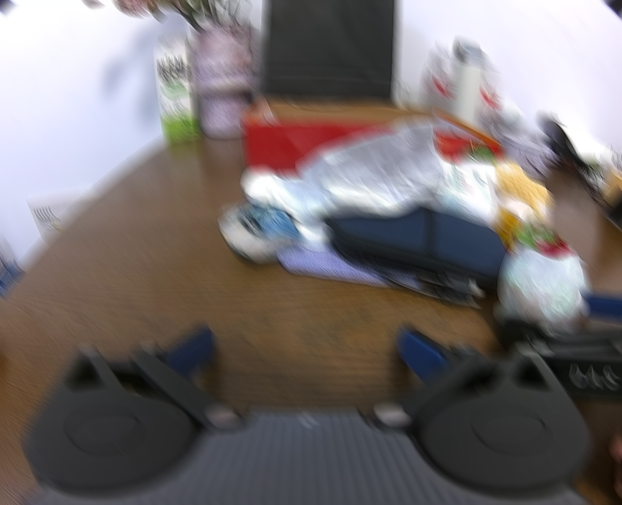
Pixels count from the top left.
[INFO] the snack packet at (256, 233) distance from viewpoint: 20.6cm
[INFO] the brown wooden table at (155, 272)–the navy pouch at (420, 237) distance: 19.3cm
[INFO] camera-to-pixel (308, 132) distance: 28.9cm
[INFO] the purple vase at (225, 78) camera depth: 45.0cm
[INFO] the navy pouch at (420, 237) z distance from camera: 18.3cm
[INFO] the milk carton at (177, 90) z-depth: 47.7cm
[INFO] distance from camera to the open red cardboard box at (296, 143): 29.7cm
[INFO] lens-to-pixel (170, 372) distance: 7.6cm
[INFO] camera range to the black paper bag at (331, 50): 43.4cm
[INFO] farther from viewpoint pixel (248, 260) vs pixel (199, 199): pixel (199, 199)
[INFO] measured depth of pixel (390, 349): 15.1cm
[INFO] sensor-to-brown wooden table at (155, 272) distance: 20.1cm
